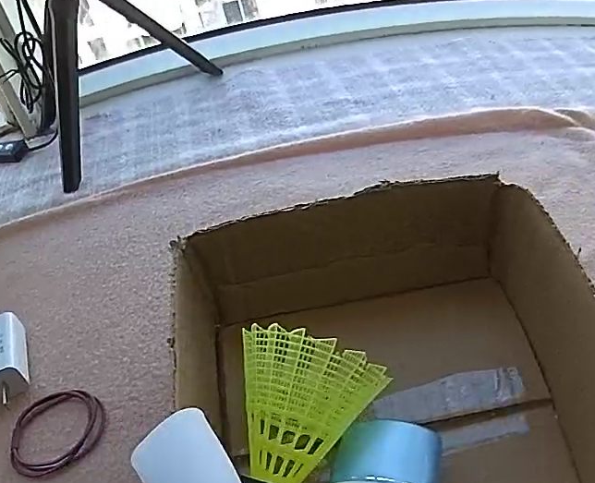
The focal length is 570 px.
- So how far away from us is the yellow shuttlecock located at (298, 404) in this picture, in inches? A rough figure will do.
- 9 inches
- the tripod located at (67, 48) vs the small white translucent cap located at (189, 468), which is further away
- the tripod
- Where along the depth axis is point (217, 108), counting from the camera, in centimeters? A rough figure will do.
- 50 centimeters
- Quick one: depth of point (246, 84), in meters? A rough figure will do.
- 0.52 meters
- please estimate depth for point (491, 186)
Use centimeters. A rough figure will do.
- 27 centimeters
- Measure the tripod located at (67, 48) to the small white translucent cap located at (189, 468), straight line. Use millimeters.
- 390 millimeters
